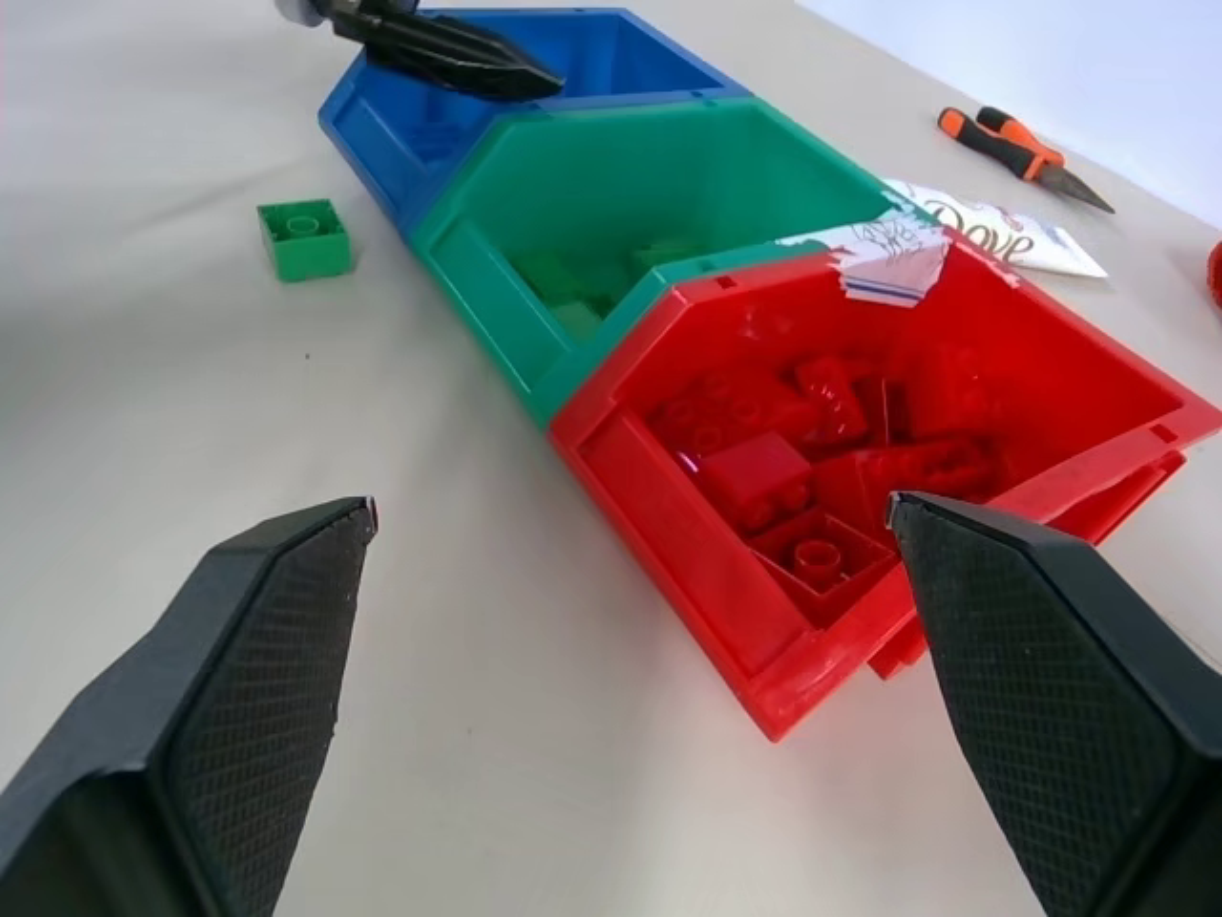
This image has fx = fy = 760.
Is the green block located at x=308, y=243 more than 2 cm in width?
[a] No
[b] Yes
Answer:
[b]
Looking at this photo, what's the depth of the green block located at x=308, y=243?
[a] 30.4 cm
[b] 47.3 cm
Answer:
[a]
